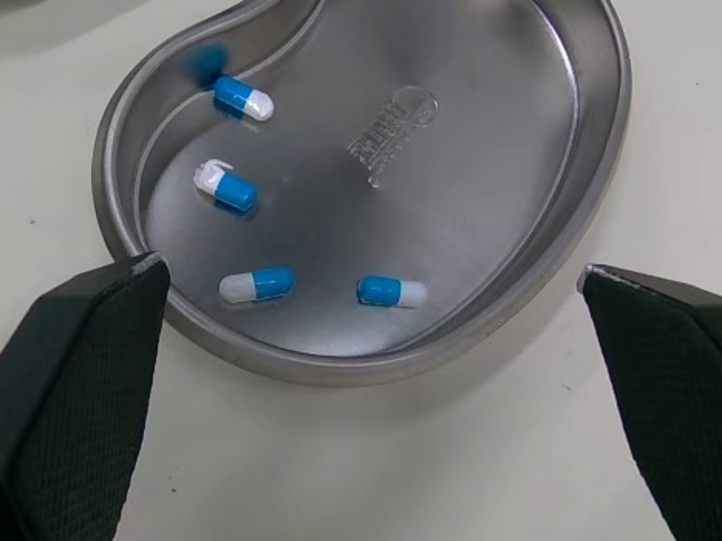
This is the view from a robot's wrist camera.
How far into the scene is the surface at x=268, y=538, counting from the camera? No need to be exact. Close to 14 centimetres.
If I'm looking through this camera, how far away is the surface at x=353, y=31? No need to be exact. It's about 19 centimetres away.
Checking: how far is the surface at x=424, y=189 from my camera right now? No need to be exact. It's 18 centimetres away.
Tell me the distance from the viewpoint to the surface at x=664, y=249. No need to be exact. About 20 centimetres from the camera.
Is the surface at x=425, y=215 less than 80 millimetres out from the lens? No
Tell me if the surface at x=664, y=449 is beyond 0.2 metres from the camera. No
